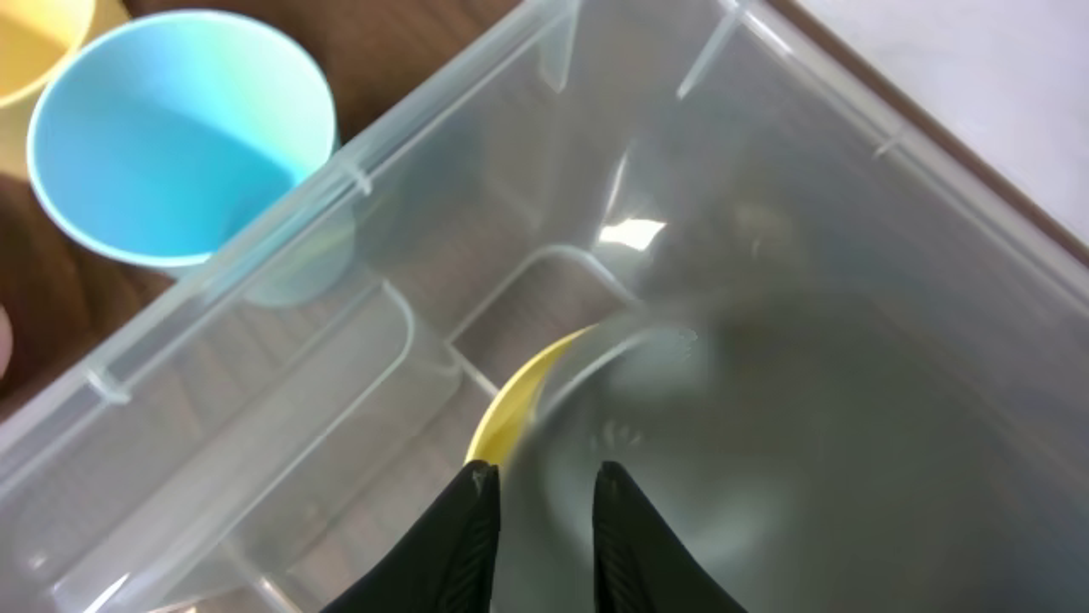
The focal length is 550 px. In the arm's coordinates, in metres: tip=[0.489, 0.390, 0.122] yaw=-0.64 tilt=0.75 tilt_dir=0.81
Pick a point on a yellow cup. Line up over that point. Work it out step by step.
Yellow cup: pixel (31, 60)
Where the gripper would land: (503, 492)
Offset right in the image ≈ -0.168 m
Offset up in the image ≈ 0.140 m
Image right, in the arm's axes = (cos(yaw), sin(yaw)) = (cos(-0.64), sin(-0.64)) = (0.802, -0.597)
Image up, in the arm's axes = (-sin(yaw), cos(yaw)) = (0.597, 0.802)
Move = offset right × image right + offset up × image up = -0.168 × (0.802, -0.597) + 0.140 × (0.597, 0.802) = (-0.051, 0.213) m
Target = tip + move = (0.489, 0.390) + (-0.051, 0.213) = (0.438, 0.603) m
Length of the move = √((-0.051)² + 0.213²) = 0.219 m
Lined up before the move (within 0.02 m)? 0.219 ≥ 0.02, so no
